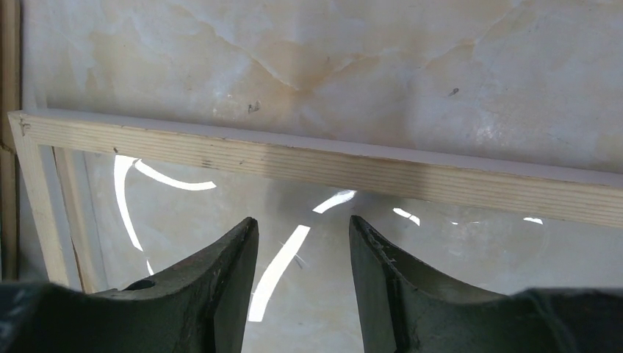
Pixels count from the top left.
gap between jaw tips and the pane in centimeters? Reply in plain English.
Distance from the claw tips to the pane is estimated at 9.3 cm.
